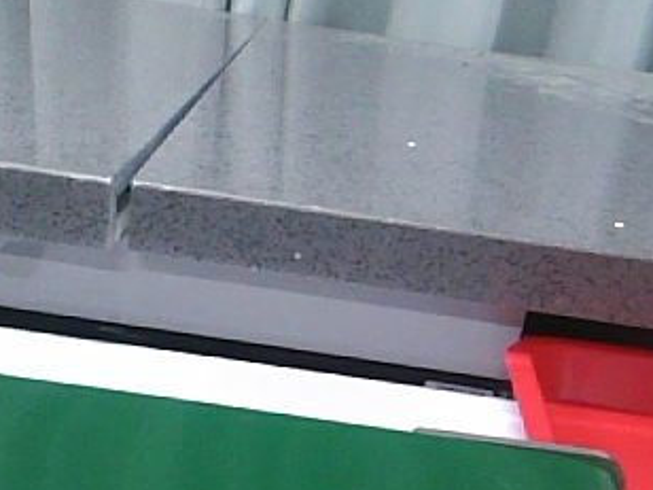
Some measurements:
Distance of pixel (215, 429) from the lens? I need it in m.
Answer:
0.368 metres
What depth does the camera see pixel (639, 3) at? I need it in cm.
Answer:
112.5 centimetres
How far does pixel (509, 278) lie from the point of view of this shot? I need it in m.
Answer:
0.536 metres
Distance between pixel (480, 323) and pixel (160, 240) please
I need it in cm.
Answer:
17.5 centimetres
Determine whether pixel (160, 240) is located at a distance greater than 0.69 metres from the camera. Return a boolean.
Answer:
false
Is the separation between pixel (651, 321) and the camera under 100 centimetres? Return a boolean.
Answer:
true
